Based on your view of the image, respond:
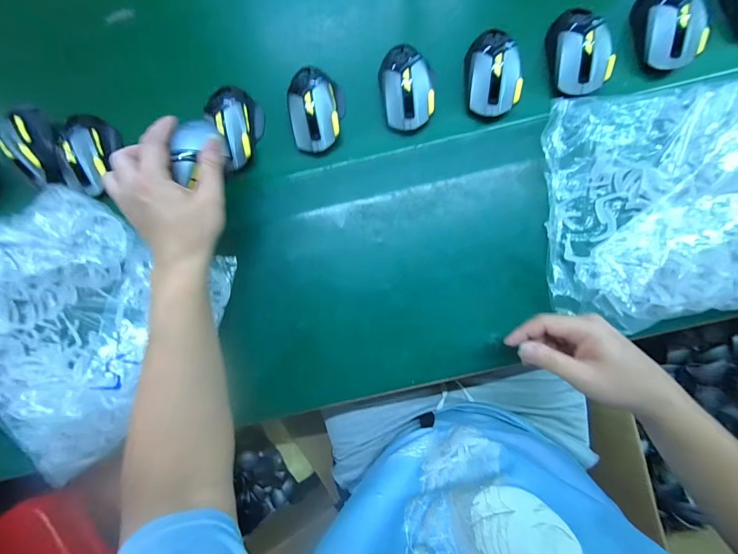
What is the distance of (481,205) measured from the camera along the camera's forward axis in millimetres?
407

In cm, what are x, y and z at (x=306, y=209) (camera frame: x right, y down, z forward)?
(-8.2, -8.9, 41.6)

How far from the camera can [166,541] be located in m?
0.24

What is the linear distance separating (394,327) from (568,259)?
233mm

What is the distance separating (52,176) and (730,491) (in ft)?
2.60

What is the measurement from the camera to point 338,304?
0.41 metres

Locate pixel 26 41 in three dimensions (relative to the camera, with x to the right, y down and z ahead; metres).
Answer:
(-0.476, -0.327, 0.438)

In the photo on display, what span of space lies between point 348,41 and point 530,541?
77.5 cm

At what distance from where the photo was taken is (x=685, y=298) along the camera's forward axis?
14.44 inches

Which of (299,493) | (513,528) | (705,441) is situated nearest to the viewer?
(513,528)

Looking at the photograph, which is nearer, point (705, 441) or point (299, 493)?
point (705, 441)

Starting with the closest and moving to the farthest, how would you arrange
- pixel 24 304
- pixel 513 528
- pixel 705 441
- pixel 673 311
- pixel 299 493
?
pixel 513 528 → pixel 705 441 → pixel 673 311 → pixel 24 304 → pixel 299 493

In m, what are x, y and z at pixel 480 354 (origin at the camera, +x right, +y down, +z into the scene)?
(0.137, 0.096, 0.387)

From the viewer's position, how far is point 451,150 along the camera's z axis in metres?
0.42

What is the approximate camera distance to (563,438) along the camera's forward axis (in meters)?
0.45

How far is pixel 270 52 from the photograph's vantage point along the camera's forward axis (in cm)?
59.5

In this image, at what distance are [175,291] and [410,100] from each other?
0.35 metres

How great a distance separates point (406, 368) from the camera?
39.8 centimetres

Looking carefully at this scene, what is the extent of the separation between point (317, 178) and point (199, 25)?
373mm

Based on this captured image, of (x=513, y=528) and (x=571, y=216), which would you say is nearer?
(x=513, y=528)

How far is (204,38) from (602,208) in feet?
2.22

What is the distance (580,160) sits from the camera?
15.50 inches

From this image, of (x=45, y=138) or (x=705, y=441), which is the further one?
(x=45, y=138)
